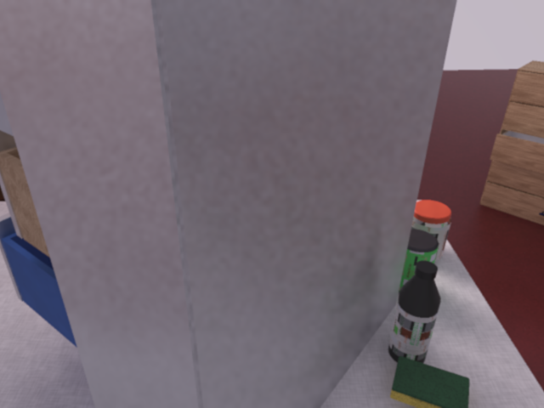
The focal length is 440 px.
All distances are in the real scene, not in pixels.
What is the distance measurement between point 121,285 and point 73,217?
0.073 meters

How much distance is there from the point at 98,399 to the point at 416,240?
0.601m

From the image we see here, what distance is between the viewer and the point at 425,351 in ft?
2.361

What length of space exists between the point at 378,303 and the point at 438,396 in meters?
0.157

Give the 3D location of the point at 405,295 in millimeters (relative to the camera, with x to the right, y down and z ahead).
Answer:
(199, 137, 681)

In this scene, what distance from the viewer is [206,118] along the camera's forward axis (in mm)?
270

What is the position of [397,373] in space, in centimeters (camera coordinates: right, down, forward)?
(18.9, 25.7, 68.8)

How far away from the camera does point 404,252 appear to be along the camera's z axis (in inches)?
30.69

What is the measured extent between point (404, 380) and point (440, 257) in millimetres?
367

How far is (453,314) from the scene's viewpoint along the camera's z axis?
32.92 inches

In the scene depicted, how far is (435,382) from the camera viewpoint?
677mm

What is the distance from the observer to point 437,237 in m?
0.931

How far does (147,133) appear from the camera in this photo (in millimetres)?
262

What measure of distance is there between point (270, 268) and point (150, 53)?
22.6cm

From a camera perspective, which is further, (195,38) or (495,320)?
(495,320)

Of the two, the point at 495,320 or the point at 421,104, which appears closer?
the point at 421,104

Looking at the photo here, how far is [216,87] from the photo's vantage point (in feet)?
0.881

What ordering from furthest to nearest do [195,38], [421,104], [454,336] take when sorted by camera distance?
[454,336]
[421,104]
[195,38]

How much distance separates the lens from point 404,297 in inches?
26.84

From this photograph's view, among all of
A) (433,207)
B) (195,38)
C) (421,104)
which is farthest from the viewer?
(433,207)

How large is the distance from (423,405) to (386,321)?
0.581 feet

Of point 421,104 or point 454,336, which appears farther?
point 454,336

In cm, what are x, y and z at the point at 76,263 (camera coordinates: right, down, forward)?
(-18.8, 5.8, 41.3)
